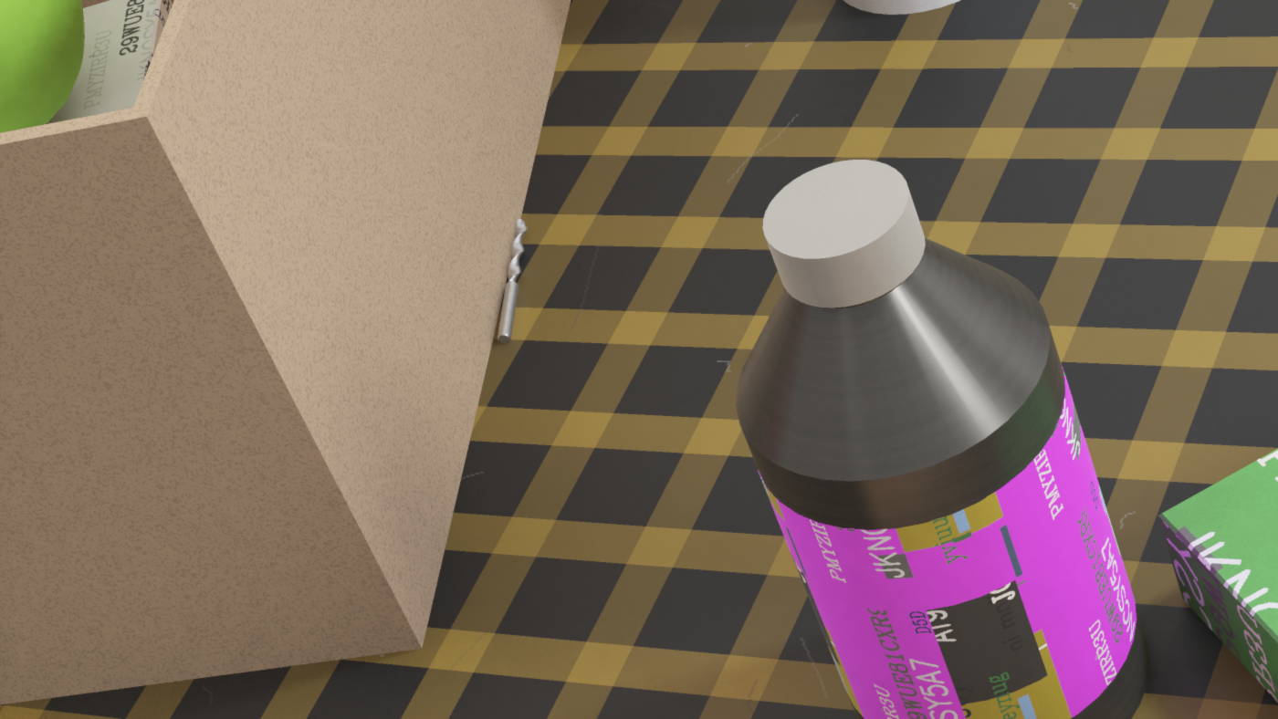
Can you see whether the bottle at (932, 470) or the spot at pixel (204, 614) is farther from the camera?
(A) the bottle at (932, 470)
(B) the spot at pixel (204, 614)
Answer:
B
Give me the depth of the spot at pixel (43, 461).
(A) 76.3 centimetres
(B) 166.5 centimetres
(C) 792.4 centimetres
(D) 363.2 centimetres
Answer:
A
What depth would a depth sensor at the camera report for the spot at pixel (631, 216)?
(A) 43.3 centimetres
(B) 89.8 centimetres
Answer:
B
